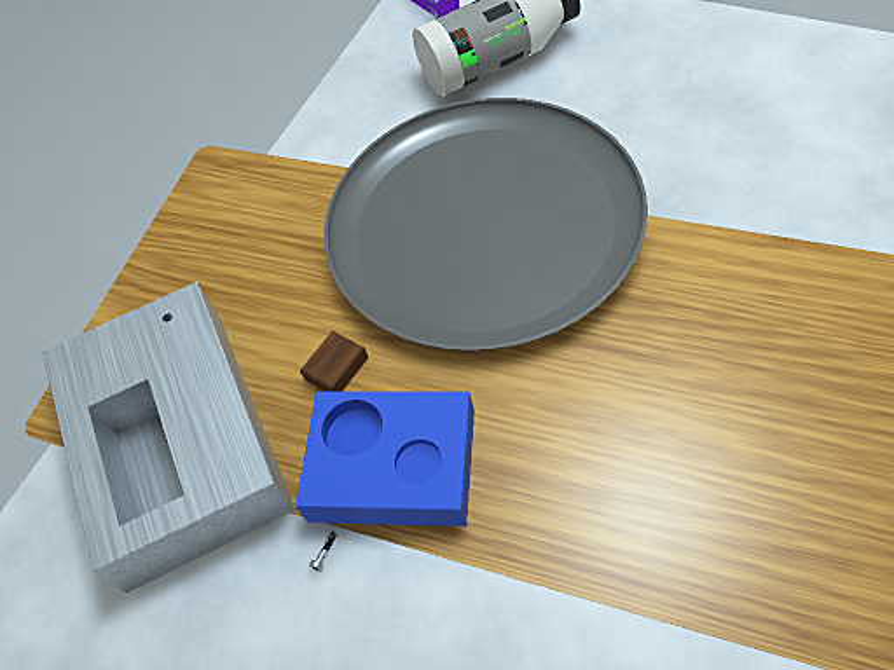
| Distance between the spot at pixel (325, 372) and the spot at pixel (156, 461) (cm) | 11 |
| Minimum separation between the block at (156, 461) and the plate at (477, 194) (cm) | 8 |
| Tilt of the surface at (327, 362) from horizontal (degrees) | 0 |
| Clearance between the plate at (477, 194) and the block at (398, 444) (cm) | 3 |
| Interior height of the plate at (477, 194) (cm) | 1 |
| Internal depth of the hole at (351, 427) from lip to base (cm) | 1 |
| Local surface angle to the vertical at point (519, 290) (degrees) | 90 |
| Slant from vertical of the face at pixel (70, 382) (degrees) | 90 |
